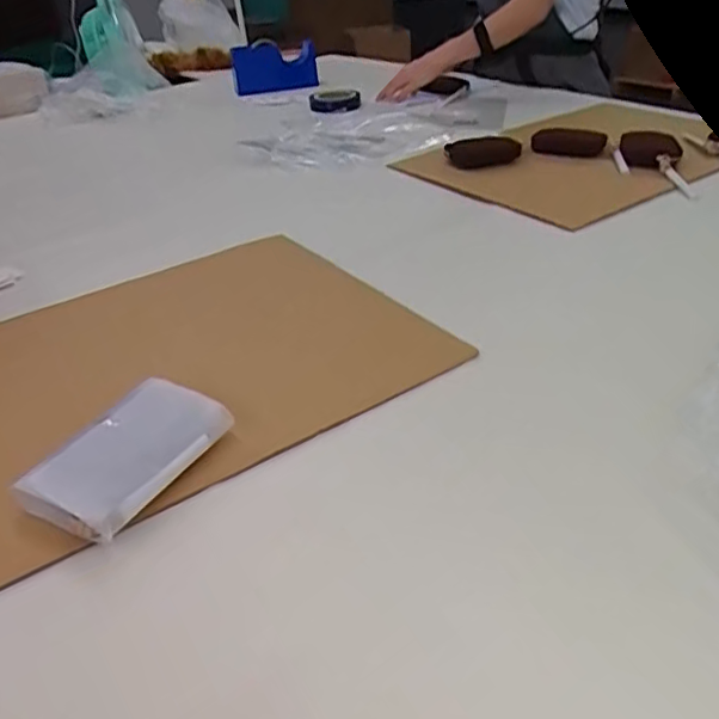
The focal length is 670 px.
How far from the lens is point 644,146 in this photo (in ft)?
3.33

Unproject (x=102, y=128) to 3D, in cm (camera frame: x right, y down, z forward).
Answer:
(-50.7, -45.5, 132.6)

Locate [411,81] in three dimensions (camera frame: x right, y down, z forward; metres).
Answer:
(0.106, -0.564, 1.368)

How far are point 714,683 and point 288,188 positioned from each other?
935 millimetres

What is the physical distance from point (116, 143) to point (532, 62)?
0.89 meters

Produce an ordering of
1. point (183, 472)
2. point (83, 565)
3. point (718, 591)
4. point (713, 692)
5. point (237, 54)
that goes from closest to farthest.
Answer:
point (713, 692) → point (718, 591) → point (83, 565) → point (183, 472) → point (237, 54)

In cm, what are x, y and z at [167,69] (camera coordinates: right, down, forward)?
(-57.6, -87.1, 202.4)

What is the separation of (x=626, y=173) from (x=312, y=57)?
983 millimetres

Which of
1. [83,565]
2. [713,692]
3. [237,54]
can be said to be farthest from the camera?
[237,54]

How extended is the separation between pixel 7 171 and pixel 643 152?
1046 millimetres

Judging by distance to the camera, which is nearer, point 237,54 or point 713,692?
point 713,692

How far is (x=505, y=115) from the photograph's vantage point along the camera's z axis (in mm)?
1313

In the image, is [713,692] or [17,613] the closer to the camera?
[713,692]

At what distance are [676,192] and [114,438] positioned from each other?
2.569 feet

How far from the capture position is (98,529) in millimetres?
456

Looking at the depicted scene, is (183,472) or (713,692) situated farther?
(183,472)

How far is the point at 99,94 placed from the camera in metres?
1.47

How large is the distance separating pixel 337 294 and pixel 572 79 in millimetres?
1005

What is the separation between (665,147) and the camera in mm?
998

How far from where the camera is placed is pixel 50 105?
1459 millimetres

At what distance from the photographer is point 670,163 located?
0.96 meters

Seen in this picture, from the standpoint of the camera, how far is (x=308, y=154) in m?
1.17

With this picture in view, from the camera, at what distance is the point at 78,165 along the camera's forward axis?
1222 mm
